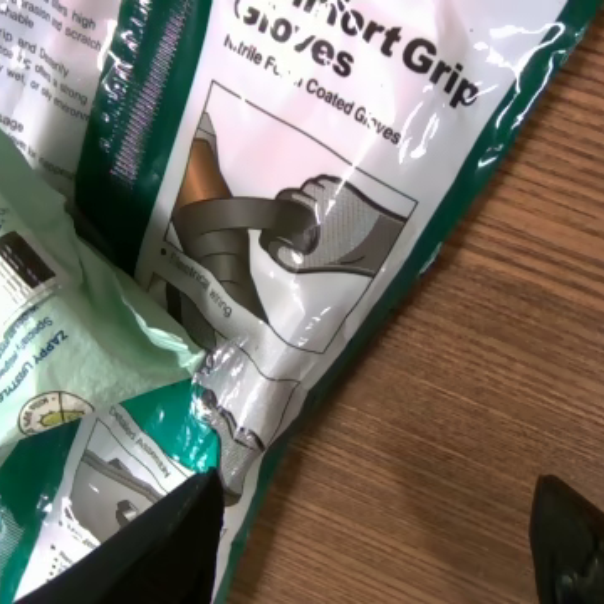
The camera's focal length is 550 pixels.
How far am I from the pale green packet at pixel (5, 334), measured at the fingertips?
It measures 2.8 in.
